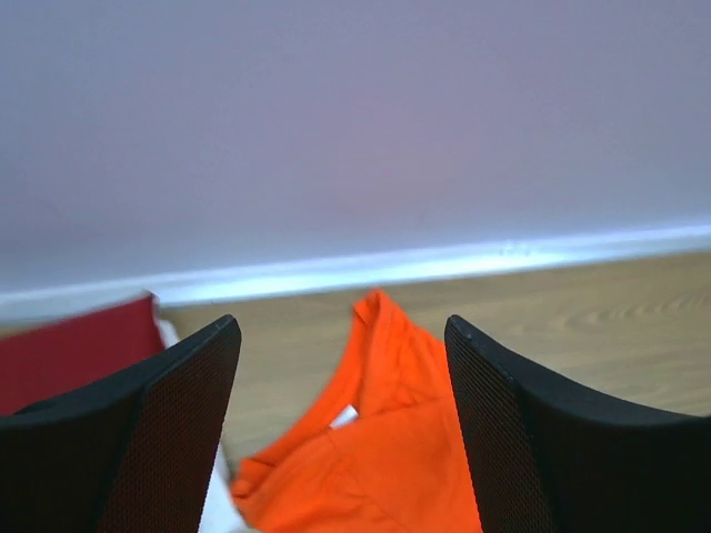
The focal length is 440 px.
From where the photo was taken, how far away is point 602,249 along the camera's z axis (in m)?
0.47

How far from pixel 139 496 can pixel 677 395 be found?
0.48m

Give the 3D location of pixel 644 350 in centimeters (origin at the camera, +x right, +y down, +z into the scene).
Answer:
(28.1, 7.7, 42.3)

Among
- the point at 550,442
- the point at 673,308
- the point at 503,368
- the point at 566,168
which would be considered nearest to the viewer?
the point at 550,442

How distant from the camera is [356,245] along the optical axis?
1.422ft

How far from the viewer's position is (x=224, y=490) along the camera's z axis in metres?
0.34

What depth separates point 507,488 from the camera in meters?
0.09

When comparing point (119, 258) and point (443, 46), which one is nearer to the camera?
point (443, 46)

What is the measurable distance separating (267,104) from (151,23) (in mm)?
70

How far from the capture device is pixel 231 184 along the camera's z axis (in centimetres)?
31.7

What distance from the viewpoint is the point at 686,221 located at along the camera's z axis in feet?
1.55

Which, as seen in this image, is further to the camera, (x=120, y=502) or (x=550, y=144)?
(x=550, y=144)

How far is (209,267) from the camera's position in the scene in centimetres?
43.4

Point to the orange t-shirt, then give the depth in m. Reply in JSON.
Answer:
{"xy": [400, 444], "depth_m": 0.370}

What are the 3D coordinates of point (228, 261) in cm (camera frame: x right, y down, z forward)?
(-12.8, -1.0, 42.7)

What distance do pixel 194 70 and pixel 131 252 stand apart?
0.22 meters

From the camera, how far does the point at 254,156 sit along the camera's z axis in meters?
0.29

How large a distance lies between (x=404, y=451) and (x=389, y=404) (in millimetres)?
41
